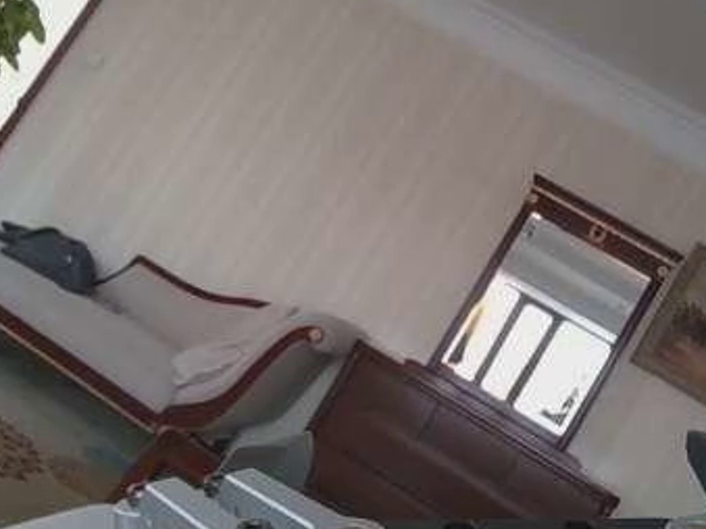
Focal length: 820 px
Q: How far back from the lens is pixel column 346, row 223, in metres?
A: 3.80 m.
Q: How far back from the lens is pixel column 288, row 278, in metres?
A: 3.81 m.
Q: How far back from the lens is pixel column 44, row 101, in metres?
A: 4.17 m.
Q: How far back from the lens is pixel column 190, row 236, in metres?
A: 3.93 m.
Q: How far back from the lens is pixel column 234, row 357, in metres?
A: 3.16 m.
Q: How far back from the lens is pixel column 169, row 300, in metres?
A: 3.79 m.
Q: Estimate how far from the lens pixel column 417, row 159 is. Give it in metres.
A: 3.78 m.
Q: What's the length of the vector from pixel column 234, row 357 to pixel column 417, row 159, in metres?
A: 1.28 m.
